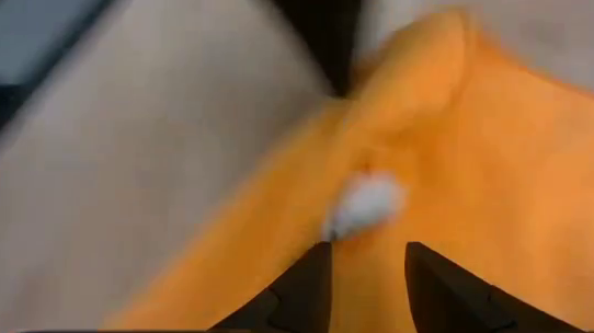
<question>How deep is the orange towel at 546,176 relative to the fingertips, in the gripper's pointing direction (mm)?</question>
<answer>Something like 54 mm.</answer>
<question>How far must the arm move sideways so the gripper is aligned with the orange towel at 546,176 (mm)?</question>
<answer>Approximately 80 mm right.</answer>
